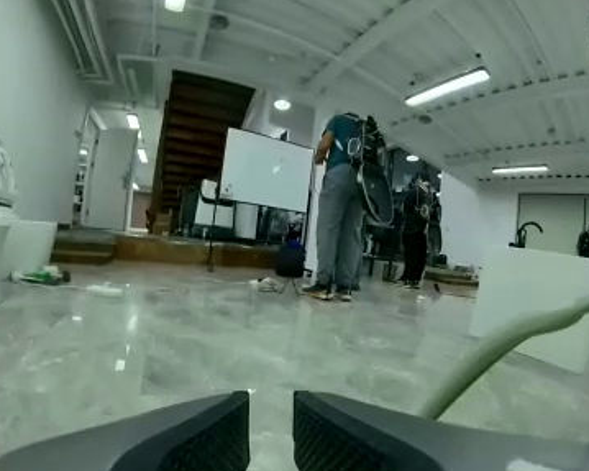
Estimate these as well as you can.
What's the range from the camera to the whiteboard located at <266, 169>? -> 2.97 m
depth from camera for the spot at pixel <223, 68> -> 2.94 m
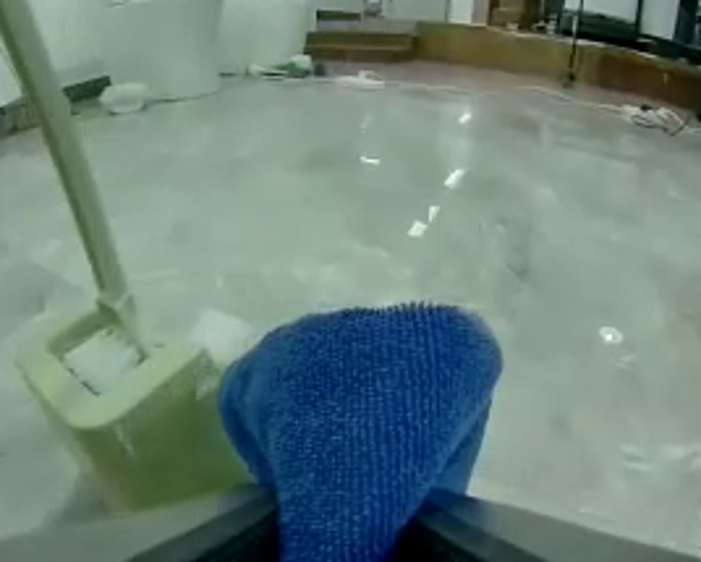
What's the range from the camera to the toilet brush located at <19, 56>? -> 0.10 m
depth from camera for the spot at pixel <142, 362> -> 0.16 m
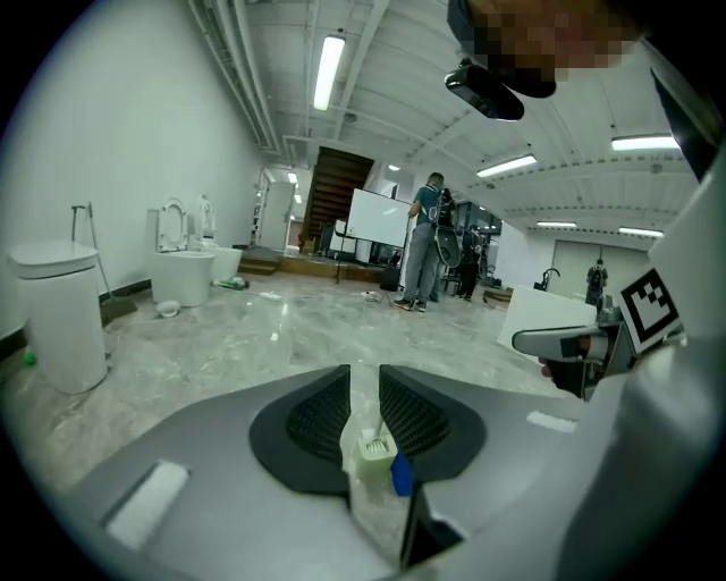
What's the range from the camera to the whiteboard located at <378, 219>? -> 2.95 m
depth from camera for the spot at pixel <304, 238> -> 4.71 m
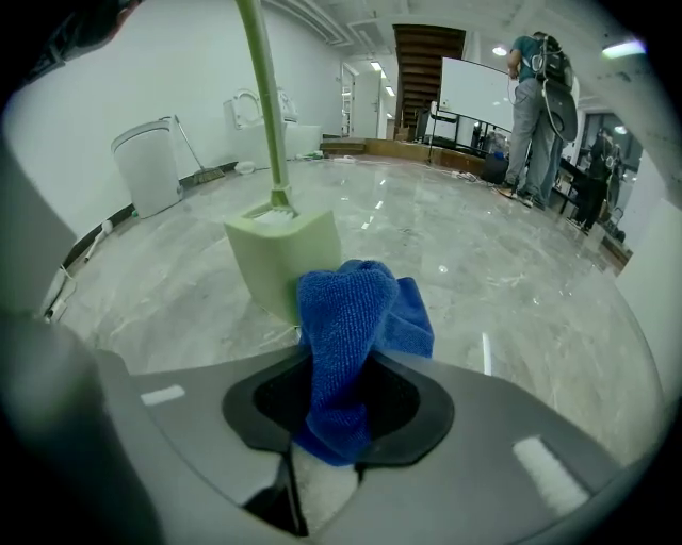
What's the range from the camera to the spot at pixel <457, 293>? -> 0.20 m
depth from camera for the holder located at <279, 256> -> 0.11 m
